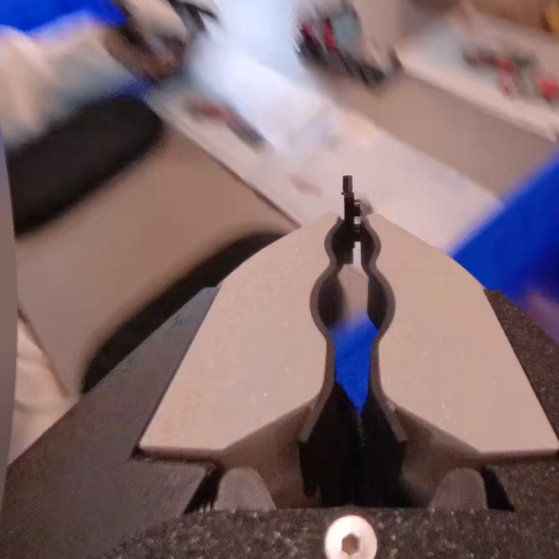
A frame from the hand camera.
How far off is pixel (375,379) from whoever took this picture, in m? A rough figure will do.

0.07

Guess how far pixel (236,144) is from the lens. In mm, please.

441

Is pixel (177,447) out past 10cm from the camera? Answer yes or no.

No

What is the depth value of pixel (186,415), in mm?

74

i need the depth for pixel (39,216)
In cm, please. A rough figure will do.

44

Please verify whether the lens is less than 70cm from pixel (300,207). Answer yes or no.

Yes

